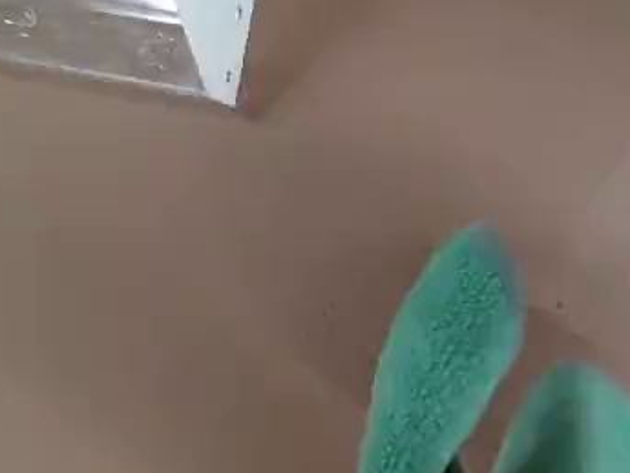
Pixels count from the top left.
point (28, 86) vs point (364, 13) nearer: point (364, 13)
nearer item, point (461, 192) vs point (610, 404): point (610, 404)
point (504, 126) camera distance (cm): 45.1
